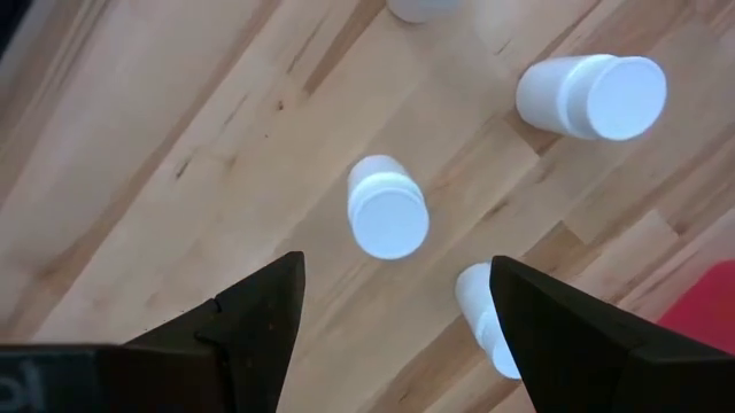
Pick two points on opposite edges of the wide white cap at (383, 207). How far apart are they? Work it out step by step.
Physical size ≈ 3.5 cm
Edge pixels: (350, 219), (421, 195)
Size in pixels = √((421 − 350)² + (219 − 195)²) = 75 px
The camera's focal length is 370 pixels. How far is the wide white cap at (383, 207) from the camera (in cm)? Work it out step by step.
Distance = focal length × physical size ÷ size in pixels = 370 × 3.5 ÷ 75 = 17.3 cm
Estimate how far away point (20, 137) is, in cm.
21.4
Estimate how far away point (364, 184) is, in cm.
18.2
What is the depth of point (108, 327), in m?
0.258
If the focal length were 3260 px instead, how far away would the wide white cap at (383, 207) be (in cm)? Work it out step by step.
Distance = focal length × physical size ÷ size in pixels = 3260 × 3.5 ÷ 75 = 152.1 cm
